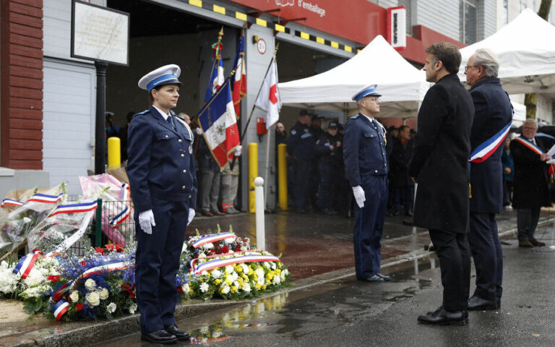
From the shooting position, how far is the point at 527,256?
9.30 metres

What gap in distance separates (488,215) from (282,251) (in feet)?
13.4

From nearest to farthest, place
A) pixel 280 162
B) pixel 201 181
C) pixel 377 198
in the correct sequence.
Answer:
pixel 377 198, pixel 201 181, pixel 280 162

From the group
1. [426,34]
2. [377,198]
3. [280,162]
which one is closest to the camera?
[377,198]

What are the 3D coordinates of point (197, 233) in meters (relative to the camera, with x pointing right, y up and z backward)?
(-0.89, -0.67, -7.33)

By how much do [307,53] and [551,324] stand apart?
1552cm

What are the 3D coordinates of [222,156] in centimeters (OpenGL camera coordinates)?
(-105, 32, -1254)

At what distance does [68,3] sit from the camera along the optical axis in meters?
10.2

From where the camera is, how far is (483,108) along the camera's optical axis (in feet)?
19.8

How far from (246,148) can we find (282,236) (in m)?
3.65

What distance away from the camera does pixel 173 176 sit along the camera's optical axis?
511 cm

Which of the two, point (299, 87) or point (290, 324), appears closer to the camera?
point (290, 324)

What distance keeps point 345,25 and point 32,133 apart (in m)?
10.3

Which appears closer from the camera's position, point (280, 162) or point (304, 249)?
point (304, 249)

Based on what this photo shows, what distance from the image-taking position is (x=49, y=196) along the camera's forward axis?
23.9ft

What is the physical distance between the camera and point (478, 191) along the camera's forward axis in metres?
6.05

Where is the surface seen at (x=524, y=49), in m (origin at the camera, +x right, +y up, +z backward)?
(3.98, 2.00, -10.68)

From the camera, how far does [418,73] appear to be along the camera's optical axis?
491 inches

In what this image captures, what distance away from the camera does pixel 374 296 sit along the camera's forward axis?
6688mm

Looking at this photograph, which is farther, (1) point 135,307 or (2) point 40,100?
(2) point 40,100

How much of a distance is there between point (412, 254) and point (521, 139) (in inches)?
99.7

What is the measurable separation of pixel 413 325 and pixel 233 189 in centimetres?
881

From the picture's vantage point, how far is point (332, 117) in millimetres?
18734
